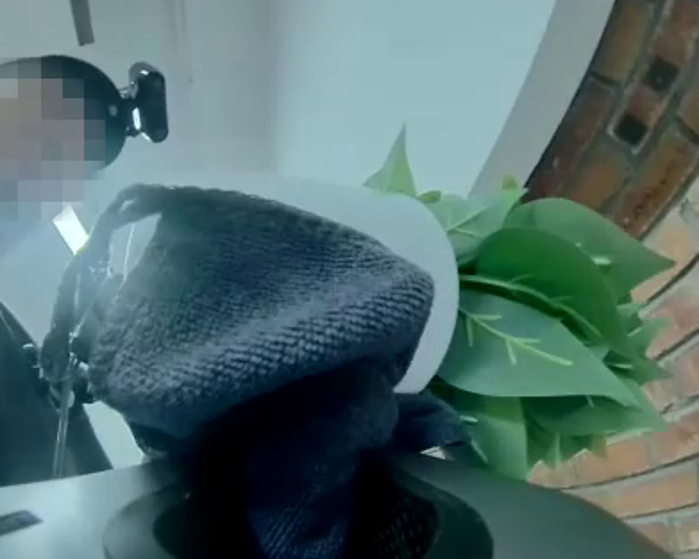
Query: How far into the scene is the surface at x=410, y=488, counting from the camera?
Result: The camera is 58 mm from the surface at x=410, y=488.
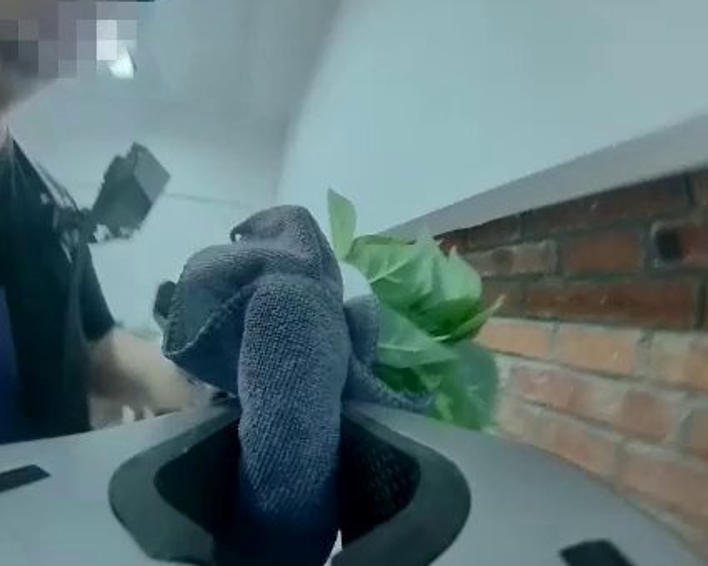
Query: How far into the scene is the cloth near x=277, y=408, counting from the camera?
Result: The camera is 71 mm from the cloth near x=277, y=408.
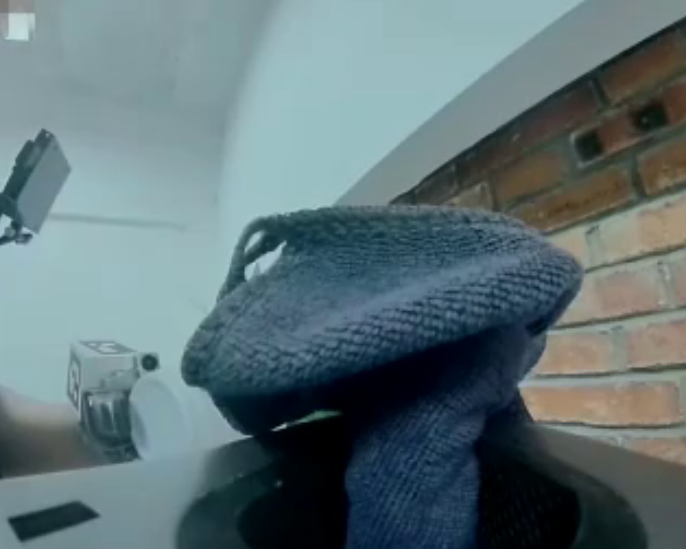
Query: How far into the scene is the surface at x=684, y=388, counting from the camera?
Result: The camera is 208 mm from the surface at x=684, y=388.
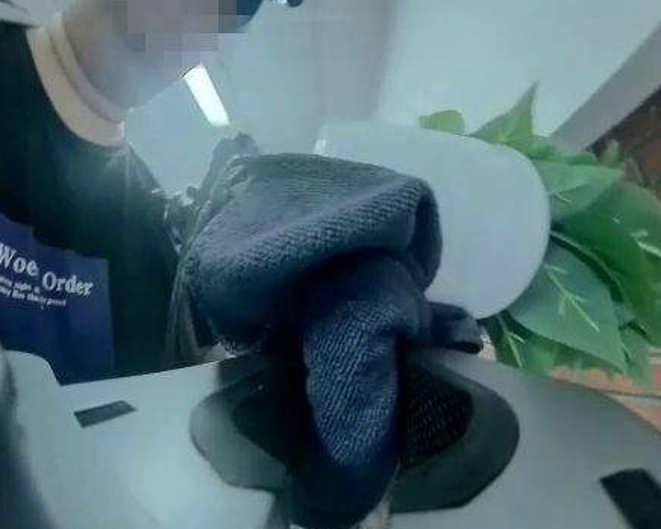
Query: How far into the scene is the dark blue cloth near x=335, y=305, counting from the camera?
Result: The camera is 80 mm from the dark blue cloth near x=335, y=305.
